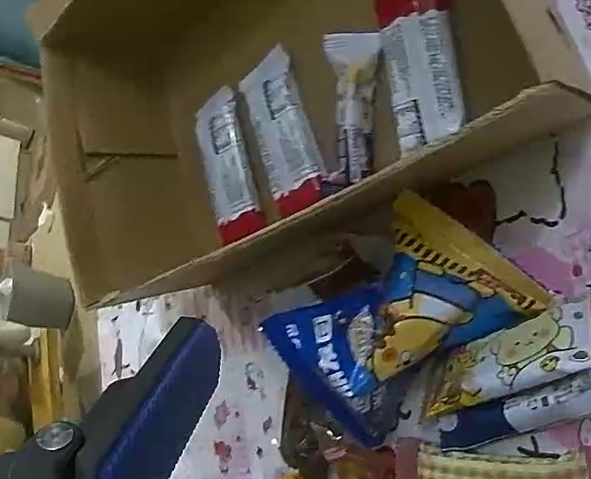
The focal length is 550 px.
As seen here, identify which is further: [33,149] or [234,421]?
[33,149]

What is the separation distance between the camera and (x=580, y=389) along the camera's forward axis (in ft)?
0.564

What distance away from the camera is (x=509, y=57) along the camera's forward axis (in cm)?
21.9

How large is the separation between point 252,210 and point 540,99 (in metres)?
0.214

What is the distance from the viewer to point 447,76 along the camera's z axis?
9.27 inches

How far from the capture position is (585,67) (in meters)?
0.194

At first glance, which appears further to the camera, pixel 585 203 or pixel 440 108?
pixel 440 108

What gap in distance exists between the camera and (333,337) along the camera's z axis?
0.703 ft

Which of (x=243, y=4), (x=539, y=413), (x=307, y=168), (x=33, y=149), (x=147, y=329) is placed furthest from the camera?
(x=33, y=149)

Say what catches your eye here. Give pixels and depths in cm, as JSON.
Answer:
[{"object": "yellow packet", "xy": [455, 257], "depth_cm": 20.6}]

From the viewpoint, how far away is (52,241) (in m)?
2.101

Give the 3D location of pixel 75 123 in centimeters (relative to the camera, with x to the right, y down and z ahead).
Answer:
(-15.0, -7.1, 33.8)

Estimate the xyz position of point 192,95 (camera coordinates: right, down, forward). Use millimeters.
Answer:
(-77, -100, 379)

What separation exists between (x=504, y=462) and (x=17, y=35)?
0.689m

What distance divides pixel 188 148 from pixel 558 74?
0.956ft

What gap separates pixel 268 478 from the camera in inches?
12.04

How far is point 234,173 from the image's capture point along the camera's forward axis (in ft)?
1.096

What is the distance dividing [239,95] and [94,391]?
1.523m
